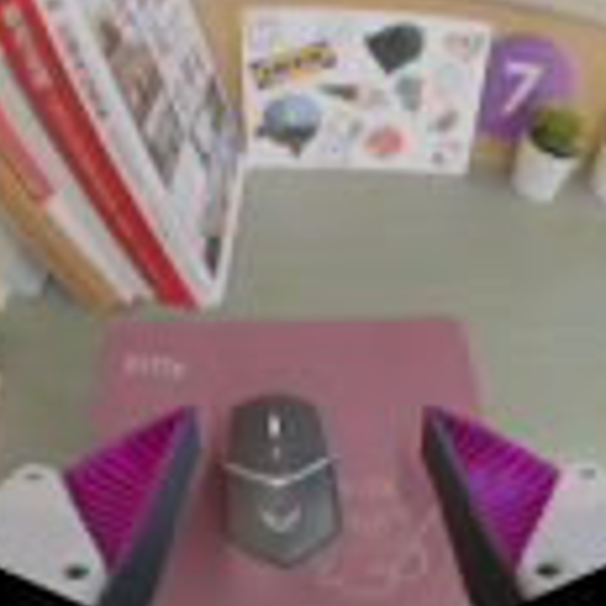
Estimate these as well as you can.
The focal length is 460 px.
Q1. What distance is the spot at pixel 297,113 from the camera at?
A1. about 37.9 centimetres

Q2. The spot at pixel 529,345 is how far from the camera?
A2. about 31.9 centimetres

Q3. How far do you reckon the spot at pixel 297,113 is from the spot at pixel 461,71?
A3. about 15.0 centimetres

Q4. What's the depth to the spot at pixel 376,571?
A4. about 23.5 centimetres

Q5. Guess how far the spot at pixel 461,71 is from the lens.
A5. about 34.5 centimetres

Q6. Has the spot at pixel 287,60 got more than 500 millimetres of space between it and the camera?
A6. no

